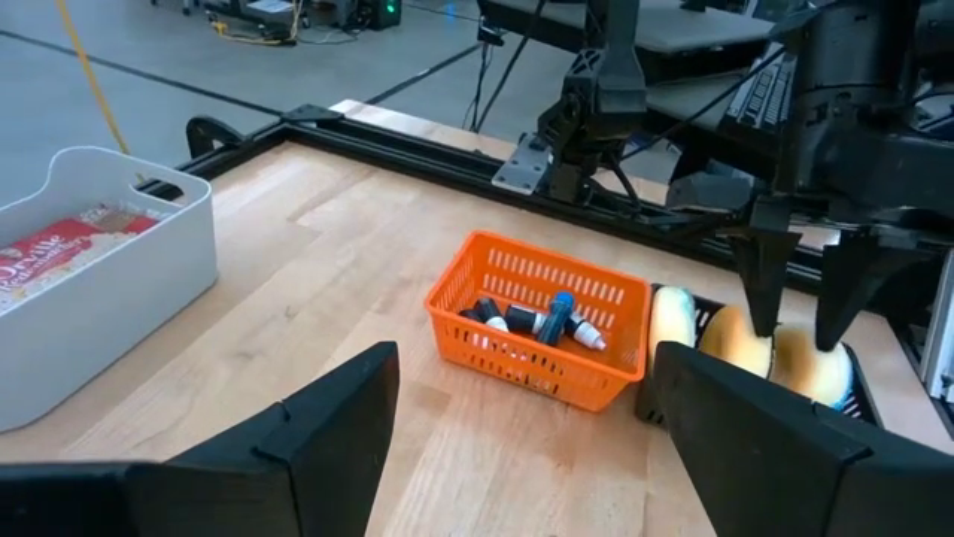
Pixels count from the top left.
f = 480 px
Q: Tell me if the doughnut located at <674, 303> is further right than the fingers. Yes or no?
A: yes
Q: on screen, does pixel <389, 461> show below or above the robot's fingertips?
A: Pixel <389, 461> appears below the robot's fingertips in the image.
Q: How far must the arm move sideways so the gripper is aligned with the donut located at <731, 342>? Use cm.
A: Lining my fingers up with the donut located at <731, 342> takes a sideways move of 16.1 centimeters right.
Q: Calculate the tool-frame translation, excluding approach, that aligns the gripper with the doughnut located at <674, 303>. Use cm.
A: The sideways and vertical offset from the gripper's axis to the doughnut located at <674, 303> is 12.2 centimeters right and 7.7 centimeters down.
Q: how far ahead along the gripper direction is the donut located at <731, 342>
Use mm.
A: For the fingertips to be even with the donut located at <731, 342>, the arm must advance 199 millimeters.
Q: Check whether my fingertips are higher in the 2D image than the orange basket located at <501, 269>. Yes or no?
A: No.
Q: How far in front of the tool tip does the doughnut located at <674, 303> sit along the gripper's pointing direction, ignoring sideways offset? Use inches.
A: To be level with the doughnut located at <674, 303>, the gripper must still advance 8.2 inches.
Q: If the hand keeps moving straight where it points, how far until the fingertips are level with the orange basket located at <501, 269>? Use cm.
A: Looking down the gripper's axis, the fingertips are behind the orange basket located at <501, 269> by 29.8 centimeters.
